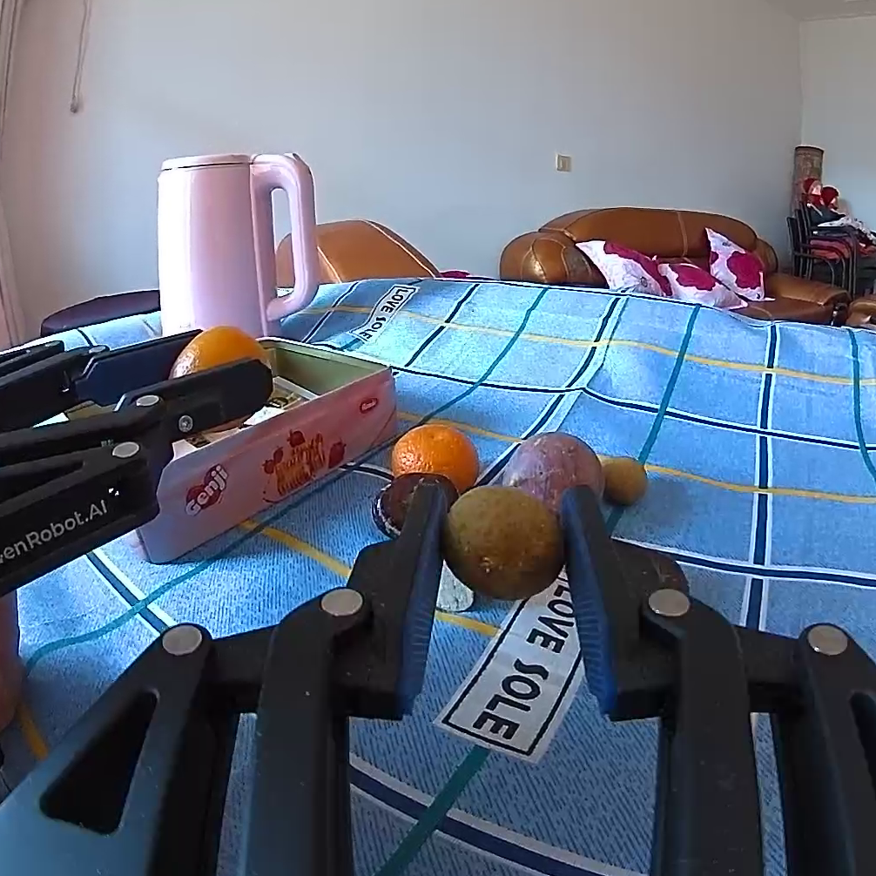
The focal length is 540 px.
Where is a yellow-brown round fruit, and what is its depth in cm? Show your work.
Pixel: (503, 545)
Edges: (442, 542), (562, 542)
Size in the image = 562 - 442 = 120 px
Actual size ≈ 2.4 cm
Distance = focal length · actual size / size in the image = 540 · 2.4 / 120 = 10.8 cm
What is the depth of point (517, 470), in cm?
24.1
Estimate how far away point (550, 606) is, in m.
0.202
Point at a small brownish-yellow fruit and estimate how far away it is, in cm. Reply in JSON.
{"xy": [624, 478], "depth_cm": 27.2}
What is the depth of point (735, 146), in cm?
343.9
